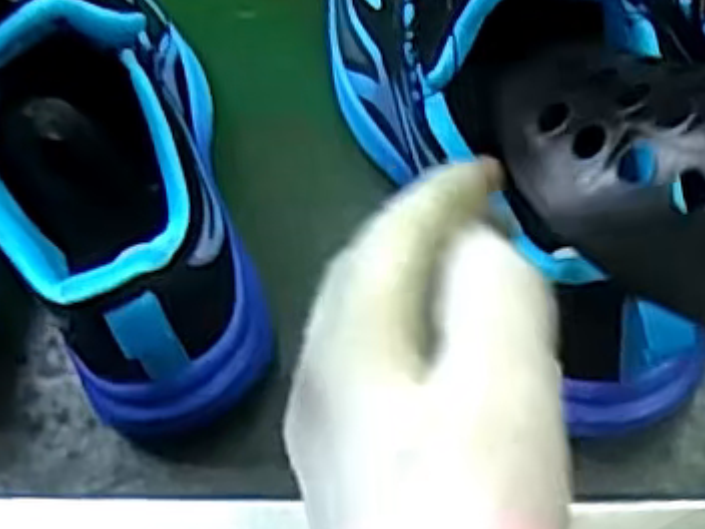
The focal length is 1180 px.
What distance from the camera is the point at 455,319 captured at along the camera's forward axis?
0.28 m

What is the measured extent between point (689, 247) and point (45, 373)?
0.964 feet

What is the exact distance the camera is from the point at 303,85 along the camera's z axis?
521mm

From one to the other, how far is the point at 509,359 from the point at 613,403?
158 millimetres

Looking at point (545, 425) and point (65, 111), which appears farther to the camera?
point (65, 111)

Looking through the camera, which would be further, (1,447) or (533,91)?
(1,447)

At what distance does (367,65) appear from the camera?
18.89 inches

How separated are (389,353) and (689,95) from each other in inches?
3.73

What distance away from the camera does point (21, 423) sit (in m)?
0.47

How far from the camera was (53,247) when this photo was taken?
44.7cm

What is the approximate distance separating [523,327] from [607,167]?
4.8 centimetres

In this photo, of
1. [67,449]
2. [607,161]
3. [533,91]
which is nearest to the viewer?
[607,161]

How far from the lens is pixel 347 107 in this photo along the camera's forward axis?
0.50 metres

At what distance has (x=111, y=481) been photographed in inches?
18.06

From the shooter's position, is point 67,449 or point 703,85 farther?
point 67,449

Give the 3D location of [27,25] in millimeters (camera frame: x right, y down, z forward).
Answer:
(-104, -77, 382)

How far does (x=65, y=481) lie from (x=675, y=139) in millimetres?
284

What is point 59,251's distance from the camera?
45.1cm

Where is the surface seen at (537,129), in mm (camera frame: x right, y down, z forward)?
(48, -35, 305)

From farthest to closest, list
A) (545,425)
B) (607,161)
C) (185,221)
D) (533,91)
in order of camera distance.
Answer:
(185,221)
(533,91)
(607,161)
(545,425)

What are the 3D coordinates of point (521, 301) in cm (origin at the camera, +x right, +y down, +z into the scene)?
(3.9, 0.9, 27.2)

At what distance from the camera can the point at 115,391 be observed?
1.404 ft

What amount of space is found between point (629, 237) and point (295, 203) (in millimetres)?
225
